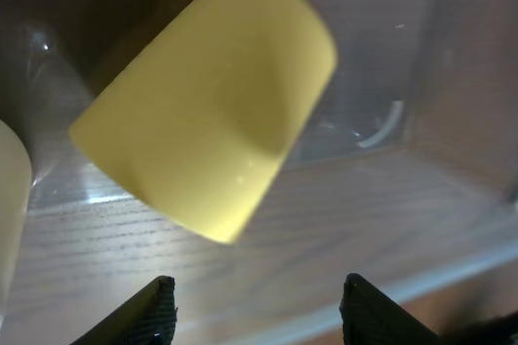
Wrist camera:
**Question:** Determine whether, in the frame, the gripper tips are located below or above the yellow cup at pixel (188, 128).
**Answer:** Below.

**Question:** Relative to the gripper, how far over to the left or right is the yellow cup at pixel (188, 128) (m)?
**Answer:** Left: 0.017m.

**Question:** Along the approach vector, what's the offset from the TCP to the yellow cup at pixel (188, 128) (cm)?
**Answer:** 1.8cm.

